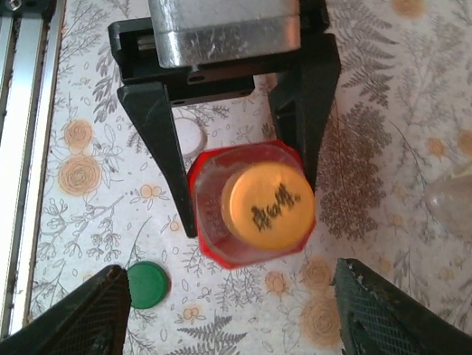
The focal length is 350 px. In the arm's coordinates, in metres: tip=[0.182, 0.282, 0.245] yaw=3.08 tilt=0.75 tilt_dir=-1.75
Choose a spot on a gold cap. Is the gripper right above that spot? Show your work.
Gold cap: at (269, 197)
Going straight down, the gripper lands at: (215, 269)
Offset right in the picture ≈ 0.014 m
Offset up in the picture ≈ 0.024 m
Picture right, in the arm's axes = (cos(yaw), sin(yaw)) = (cos(3.08), sin(3.08)) = (-0.998, 0.062)
Picture up, in the arm's axes = (-sin(yaw), cos(yaw)) = (-0.062, -0.998)
Move = offset right × picture right + offset up × picture up = 0.014 × (-0.998, 0.062) + 0.024 × (-0.062, -0.998) = (-0.015, -0.023) m
Goal = tip + move = (0.182, 0.282) + (-0.015, -0.023) = (0.167, 0.259) m
Distance to move = √((-0.015)² + (-0.023)²) = 0.027 m
Lined up (within 0.02 m)? 0.027 ≥ 0.02, so no
